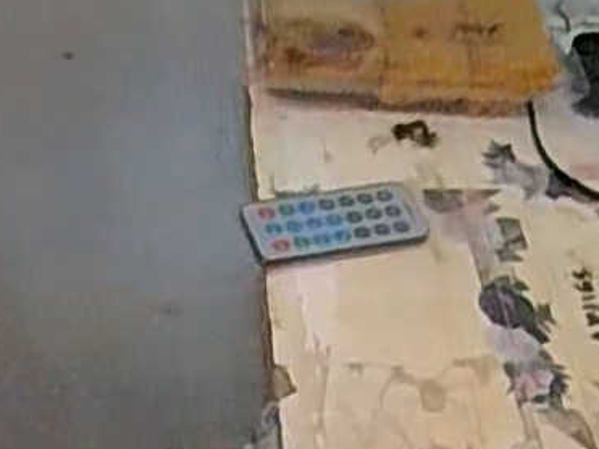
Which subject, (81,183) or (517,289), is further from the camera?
(81,183)

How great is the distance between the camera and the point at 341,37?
1.843 feet

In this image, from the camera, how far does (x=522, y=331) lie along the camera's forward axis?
1.551 ft

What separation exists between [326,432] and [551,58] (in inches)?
9.85

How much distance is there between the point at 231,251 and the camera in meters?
0.798

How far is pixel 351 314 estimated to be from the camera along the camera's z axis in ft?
1.540

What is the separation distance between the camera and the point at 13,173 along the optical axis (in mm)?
746

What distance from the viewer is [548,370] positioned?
1.503 feet

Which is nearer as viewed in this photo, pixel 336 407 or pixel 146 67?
pixel 336 407

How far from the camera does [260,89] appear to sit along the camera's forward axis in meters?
0.552

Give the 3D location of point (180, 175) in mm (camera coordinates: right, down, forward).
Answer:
(-82, -33, 754)

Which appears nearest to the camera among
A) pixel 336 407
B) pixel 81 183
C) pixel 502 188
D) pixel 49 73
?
pixel 336 407

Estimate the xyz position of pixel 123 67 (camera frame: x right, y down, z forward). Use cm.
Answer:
(-10.9, -9.7, 68.8)

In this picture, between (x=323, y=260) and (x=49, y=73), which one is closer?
(x=323, y=260)

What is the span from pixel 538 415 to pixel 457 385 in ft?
0.114

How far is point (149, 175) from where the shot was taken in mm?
753

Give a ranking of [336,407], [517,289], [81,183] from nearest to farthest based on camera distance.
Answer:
[336,407] → [517,289] → [81,183]

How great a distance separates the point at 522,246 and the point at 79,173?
350mm

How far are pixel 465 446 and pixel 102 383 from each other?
1.684 ft

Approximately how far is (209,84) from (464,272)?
26.6cm

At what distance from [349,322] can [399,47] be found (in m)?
0.162

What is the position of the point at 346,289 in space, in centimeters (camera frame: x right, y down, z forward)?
(2.1, 2.9, 48.1)

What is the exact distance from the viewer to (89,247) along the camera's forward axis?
0.789 meters
